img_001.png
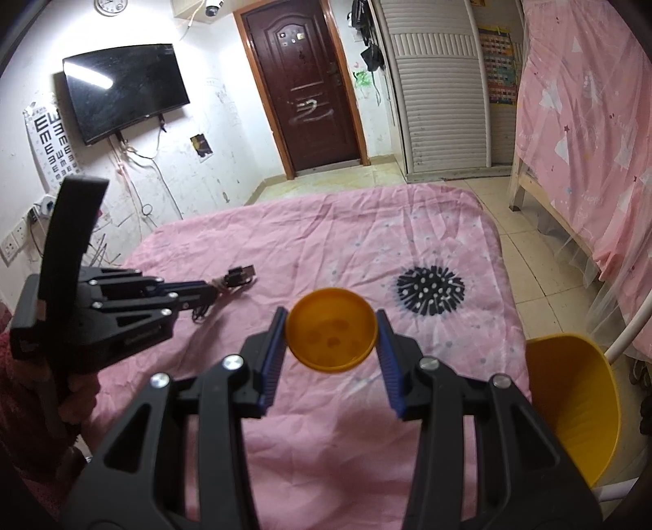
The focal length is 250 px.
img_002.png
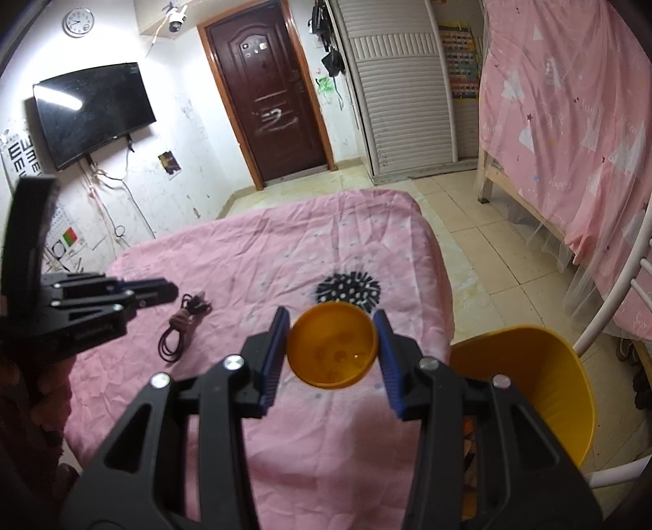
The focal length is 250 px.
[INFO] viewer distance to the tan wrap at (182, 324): 207 mm
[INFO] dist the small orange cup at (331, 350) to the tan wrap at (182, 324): 173 mm
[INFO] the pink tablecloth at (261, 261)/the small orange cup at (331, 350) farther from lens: The pink tablecloth
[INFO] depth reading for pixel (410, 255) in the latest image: 207 mm
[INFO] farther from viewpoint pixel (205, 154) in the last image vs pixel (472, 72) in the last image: Pixel (205, 154) in the last image
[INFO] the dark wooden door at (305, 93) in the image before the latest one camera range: 2149 mm
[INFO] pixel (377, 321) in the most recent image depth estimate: 111 mm
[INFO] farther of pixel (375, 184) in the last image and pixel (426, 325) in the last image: Pixel (375, 184) in the last image
